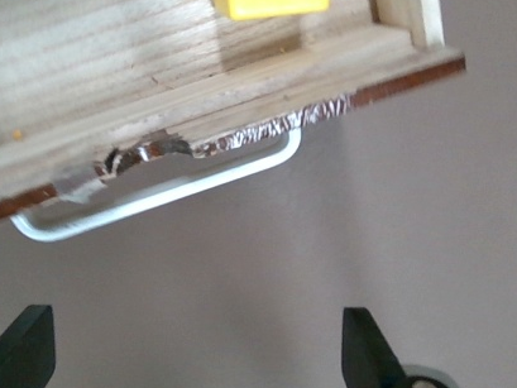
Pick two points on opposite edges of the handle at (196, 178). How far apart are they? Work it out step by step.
Physical size ≈ 16.2 cm
Edges: (21, 232), (297, 148)
Apparent size = sqrt((297 - 21)^2 + (232 - 148)^2) = 288 px
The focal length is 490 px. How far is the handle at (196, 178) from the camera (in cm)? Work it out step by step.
Depth = focal length * physical size / apparent size = 490 * 16.2 / 288 = 27.6 cm
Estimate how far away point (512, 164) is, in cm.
47.2
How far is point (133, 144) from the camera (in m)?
0.246
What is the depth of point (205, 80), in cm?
28.3
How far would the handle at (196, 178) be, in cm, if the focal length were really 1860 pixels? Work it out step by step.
Depth = focal length * physical size / apparent size = 1860 * 16.2 / 288 = 104.6 cm
